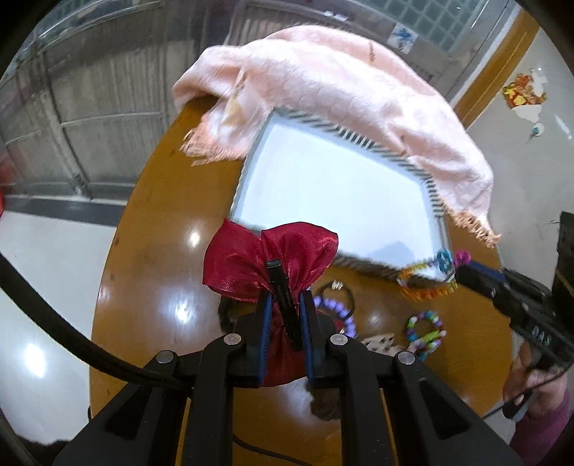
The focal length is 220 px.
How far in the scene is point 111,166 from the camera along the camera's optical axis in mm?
774

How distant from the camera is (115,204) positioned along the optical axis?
3.204 feet

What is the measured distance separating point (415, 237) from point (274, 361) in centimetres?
31.1

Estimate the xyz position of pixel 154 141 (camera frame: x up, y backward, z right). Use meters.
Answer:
(0.398, -0.697, -0.531)

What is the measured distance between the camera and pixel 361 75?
0.34 m

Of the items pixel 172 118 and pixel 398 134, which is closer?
pixel 398 134

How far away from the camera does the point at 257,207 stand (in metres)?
0.26

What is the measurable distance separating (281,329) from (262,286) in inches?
1.04

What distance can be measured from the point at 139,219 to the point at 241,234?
0.572 ft

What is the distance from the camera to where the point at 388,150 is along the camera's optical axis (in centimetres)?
33.9

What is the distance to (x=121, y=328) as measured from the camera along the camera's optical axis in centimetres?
16.1

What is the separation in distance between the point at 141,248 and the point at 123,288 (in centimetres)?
4.8

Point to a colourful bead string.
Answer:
(430, 276)

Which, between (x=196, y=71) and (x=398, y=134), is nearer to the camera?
(x=196, y=71)

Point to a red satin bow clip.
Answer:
(271, 255)

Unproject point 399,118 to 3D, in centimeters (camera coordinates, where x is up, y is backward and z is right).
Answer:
(24.8, -35.3, 22.7)

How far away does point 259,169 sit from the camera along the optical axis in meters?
0.28

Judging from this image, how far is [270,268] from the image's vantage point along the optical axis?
0.341 ft

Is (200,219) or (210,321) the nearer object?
(210,321)
